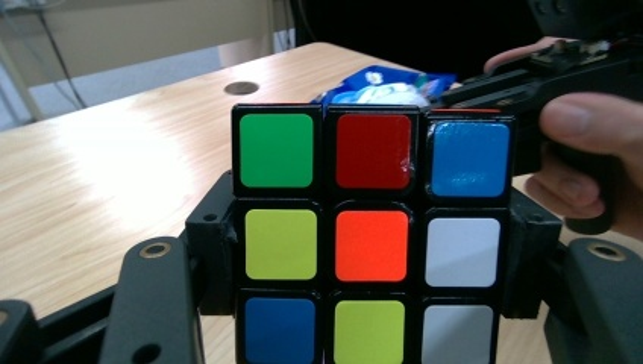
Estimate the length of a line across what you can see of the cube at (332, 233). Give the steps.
Actual size ≈ 6.2 cm
Opposite edges: (235, 233), (508, 233)
Apparent size = 508 − 235 = 273 px
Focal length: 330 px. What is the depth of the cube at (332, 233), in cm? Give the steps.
Distance = focal length × actual size / apparent size = 330 × 6.2 / 273 = 7.5 cm
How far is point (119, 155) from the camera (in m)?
0.337
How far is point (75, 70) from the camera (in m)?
1.295
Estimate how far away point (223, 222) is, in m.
0.074
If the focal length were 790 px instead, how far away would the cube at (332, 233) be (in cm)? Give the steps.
Distance = focal length × actual size / apparent size = 790 × 6.2 / 273 = 17.9 cm
